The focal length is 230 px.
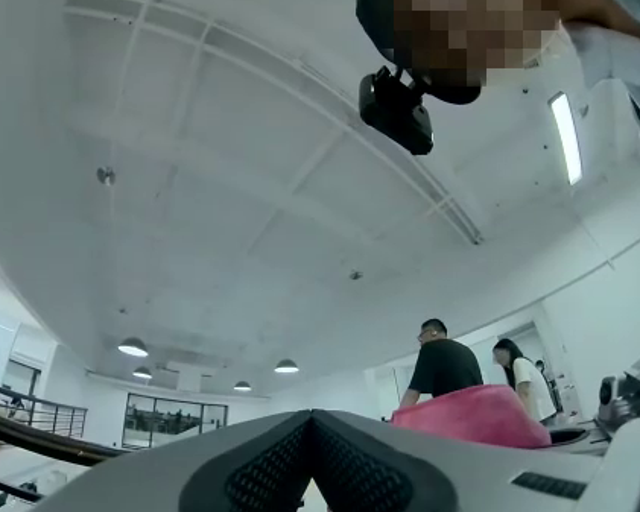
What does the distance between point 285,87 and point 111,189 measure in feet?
8.25

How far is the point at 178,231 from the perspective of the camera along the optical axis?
308.9 centimetres

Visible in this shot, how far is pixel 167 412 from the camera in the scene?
491.2 cm

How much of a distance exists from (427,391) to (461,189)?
2541 millimetres

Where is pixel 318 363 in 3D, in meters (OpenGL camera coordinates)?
(-0.032, -2.664, -5.247)

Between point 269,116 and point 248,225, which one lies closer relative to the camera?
point 269,116

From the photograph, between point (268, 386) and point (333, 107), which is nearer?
point (333, 107)

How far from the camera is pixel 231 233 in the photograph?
10.674 ft

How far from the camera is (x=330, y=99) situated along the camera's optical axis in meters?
1.94

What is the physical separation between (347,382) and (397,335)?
1.93 m

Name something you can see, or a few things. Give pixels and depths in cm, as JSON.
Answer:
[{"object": "cloth", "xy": [475, 417], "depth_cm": 13.7}]

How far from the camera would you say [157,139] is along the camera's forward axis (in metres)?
2.11

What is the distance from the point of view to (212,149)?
2.34m

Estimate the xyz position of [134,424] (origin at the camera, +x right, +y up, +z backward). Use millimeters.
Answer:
(-5284, -4515, -4233)

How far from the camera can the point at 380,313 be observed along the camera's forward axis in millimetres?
4395

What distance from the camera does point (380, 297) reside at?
14.887ft

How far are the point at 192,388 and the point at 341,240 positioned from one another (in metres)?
5.61

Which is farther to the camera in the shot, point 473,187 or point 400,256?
point 400,256
